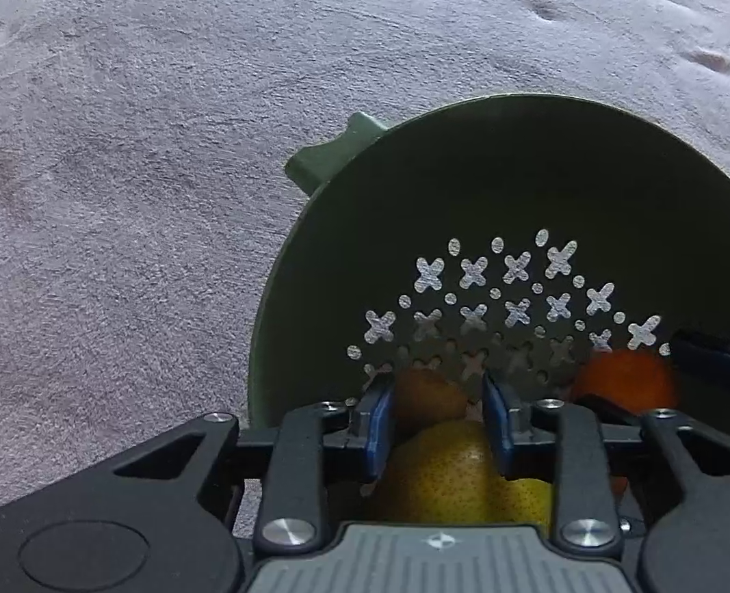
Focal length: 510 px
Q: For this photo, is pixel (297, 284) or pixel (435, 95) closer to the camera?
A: pixel (297, 284)
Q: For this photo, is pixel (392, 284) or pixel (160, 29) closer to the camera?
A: pixel (392, 284)
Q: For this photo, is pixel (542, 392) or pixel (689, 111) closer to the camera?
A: pixel (542, 392)
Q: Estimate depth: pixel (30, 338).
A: roughly 19.8 cm
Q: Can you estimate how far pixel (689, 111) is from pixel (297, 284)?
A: roughly 33.4 cm
